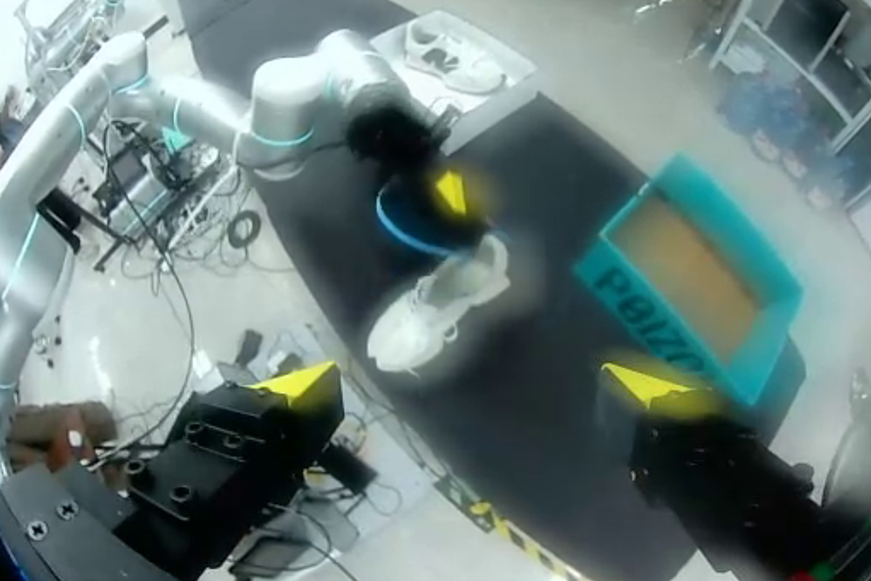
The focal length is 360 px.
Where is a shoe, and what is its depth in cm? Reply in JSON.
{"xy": [411, 333], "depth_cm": 52.9}
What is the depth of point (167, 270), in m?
1.396
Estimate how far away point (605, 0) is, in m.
2.460
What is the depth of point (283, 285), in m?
1.404
